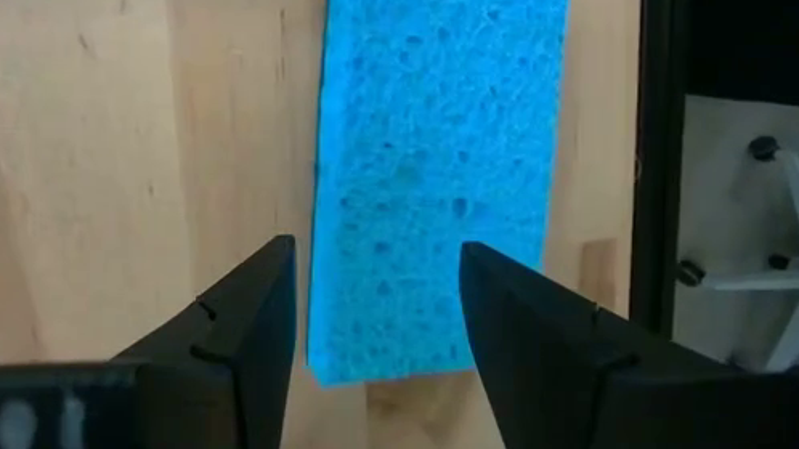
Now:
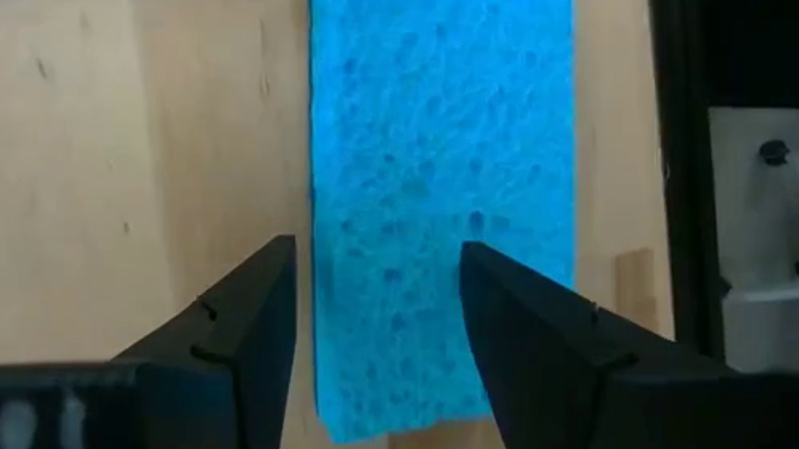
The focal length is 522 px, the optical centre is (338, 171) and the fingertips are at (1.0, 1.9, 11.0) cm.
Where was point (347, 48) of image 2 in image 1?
[358, 46]
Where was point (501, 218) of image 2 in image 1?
[482, 205]
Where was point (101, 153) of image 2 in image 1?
[132, 122]
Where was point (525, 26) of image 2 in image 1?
[521, 32]
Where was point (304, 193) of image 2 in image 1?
[309, 169]
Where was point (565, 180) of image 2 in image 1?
[542, 174]
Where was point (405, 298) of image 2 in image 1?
[391, 268]
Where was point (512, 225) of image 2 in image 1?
[491, 211]
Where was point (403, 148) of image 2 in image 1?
[401, 137]
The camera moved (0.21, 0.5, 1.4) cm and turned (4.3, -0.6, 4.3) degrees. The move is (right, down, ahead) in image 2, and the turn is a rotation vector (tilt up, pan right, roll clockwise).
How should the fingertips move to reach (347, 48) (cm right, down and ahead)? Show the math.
Same point in image 1: (358, 46)
Lens distortion: small
With the camera's turn undone = (358, 46) rotated by (-4.3, 0.6, -4.3) degrees = (355, 85)
Shift in y = 85 - 48 = 37 px
Pixels from centre = 85 - 171 = -86 px
Depth = (focal length · move down - pixels from centre · move ahead) / shift = (522 · 0.5 - (-86) · 1.4) / 37 = (261 - (-120.4)) / 37 = 381.4 / 37 = 10.3 cm
Right of the camera = (x - centre x) · depth / focal length = (347 - 338) · 10.3 / 522 = 0.2 cm
Down from the camera = (y - centre y) · depth / focal length = (48 - 171) · 10.3 / 522 = -2.4 cm
From the fingertips = (right, down, depth) - fingertips = (0.2, -2.4, 10.3) - (1.0, 1.9, 11.0) = (-0.8, -4.3, -0.7) cm
Is that point where the fingertips would close? no
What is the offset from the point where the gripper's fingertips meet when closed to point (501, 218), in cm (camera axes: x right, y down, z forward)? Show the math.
Same point in image 1: (482, 205)
Lens distortion: small
With the camera's turn undone = (482, 205) rotated by (-4.3, 0.6, -4.3) degrees = (493, 233)
Shift in y = 233 - 218 = 15 px
Pixels from centre = 233 - 171 = 62 px
Depth = (focal length · move down - pixels from centre · move ahead) / shift = (522 · 0.5 - 62 · 1.4) / 15 = (261 - 86.8) / 15 = 174.2 / 15 = 11.6 cm
Right of the camera = (x - centre x) · depth / focal length = (501 - 338) · 11.6 / 522 = 3.6 cm
Down from the camera = (y - centre y) · depth / focal length = (218 - 171) · 11.6 / 522 = 1.0 cm
From the fingertips = (right, down, depth) - fingertips = (3.6, 1.0, 11.6) - (1.0, 1.9, 11.0) = (2.6, -0.9, 0.6) cm
Is that point where the fingertips would close? maybe
